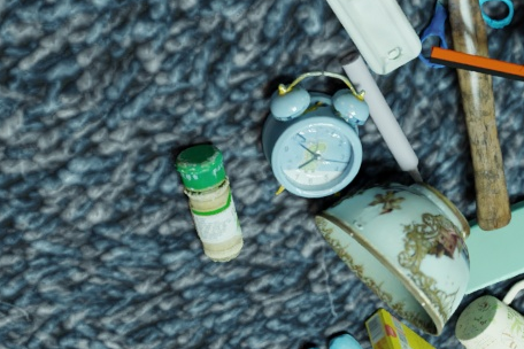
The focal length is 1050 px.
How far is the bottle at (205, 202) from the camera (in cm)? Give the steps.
Opposite edges: (194, 144), (231, 260)
True size ≈ 11.1 cm
Size in the image = √((231 − 194)² + (260 − 144)²) = 122 px
Distance from the camera = focal length × true size / size in the image = 1050 × 11.1 / 122 = 95.5 cm
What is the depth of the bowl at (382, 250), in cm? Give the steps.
Opposite edges: (325, 209), (441, 332)
True size ≈ 15.8 cm
Size in the image = √((441 − 325)² + (332 − 209)²) = 169 px
Distance from the camera = focal length × true size / size in the image = 1050 × 15.8 / 169 = 98.2 cm
